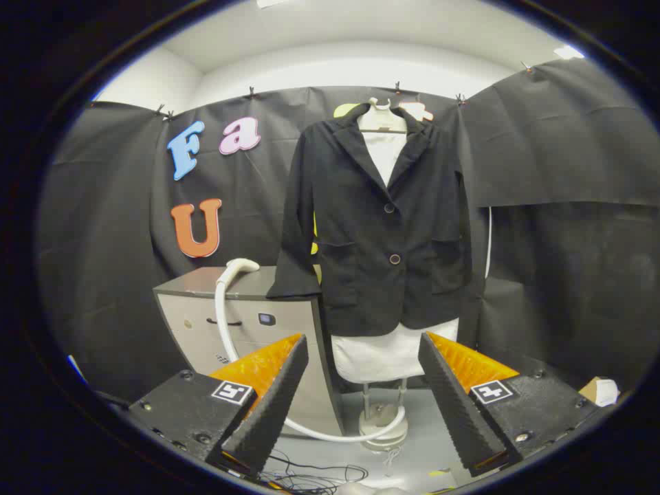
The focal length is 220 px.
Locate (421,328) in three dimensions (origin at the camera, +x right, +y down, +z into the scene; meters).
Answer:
(0.206, 0.216, 0.449)

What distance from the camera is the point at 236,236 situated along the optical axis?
0.91 m

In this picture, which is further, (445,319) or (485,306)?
(485,306)

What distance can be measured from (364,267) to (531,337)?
3.039 feet

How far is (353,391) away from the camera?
41.74 inches

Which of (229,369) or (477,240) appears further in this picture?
(477,240)

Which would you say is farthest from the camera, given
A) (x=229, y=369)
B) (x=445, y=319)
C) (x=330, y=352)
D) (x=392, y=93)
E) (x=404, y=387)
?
(x=392, y=93)

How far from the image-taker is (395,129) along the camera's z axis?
48.3 cm

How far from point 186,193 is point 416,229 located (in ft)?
3.30

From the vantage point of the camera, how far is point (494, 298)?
86.4cm

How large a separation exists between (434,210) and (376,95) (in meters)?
0.88

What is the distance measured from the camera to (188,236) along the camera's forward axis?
0.89 meters

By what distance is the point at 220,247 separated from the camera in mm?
911

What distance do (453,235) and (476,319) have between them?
0.80 metres

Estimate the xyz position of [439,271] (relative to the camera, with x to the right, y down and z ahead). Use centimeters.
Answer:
(25.1, 6.5, 46.4)

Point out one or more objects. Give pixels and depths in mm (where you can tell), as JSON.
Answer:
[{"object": "black jacket", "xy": [383, 220], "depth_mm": 467}, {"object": "grey cabinet", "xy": [243, 323], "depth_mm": 499}, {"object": "white dress form", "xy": [385, 354], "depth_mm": 455}, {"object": "small cardboard box", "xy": [598, 390]}, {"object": "pale floor", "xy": [422, 440]}]

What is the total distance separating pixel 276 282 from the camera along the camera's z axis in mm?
495

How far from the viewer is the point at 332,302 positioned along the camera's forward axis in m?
0.46
